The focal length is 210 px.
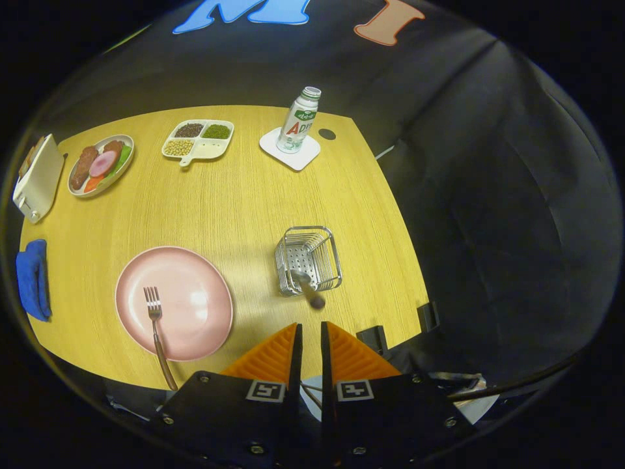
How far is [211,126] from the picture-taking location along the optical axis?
42.2 cm

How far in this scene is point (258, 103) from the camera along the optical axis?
52.6 centimetres

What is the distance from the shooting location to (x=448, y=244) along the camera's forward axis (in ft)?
1.95

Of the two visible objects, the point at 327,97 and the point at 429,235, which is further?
the point at 429,235

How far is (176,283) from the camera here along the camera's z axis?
27.4 centimetres

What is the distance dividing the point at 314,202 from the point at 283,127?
21.5 centimetres

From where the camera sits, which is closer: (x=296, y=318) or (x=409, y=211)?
(x=296, y=318)

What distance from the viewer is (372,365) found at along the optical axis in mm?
81

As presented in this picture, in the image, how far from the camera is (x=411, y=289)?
43.4 centimetres

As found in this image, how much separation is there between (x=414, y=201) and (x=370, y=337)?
1.870 ft

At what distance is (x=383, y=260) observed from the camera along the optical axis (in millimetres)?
442

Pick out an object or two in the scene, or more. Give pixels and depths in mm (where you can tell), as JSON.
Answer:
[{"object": "white box", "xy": [39, 178]}, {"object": "white coaster", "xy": [299, 161], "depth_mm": 473}, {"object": "pink plate", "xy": [193, 286], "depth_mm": 284}, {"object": "wire cutlery holder", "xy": [310, 260]}, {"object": "fork", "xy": [161, 351], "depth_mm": 191}, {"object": "blue cloth", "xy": [32, 279]}]

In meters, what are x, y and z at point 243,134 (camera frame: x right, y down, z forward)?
(-0.180, -0.297, 0.463)

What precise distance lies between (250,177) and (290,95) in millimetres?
384

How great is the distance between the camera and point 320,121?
59.7 centimetres

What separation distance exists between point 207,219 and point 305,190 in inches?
8.64

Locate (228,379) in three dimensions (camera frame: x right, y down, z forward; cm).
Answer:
(-3.6, 7.0, 6.2)

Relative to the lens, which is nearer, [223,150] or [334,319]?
[334,319]
